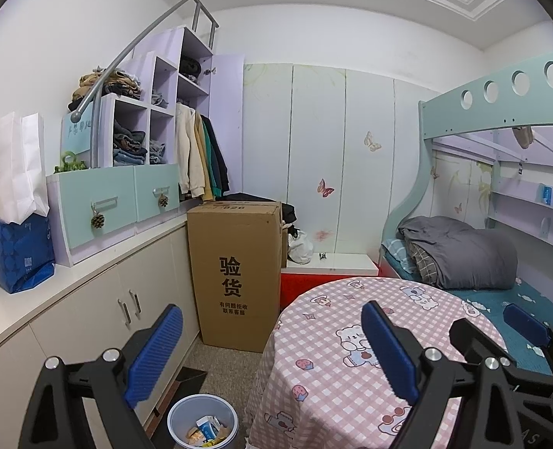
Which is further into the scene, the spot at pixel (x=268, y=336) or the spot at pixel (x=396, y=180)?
the spot at pixel (x=396, y=180)

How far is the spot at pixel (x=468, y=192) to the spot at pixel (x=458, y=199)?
0.14m

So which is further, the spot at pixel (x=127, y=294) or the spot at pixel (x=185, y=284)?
the spot at pixel (x=185, y=284)

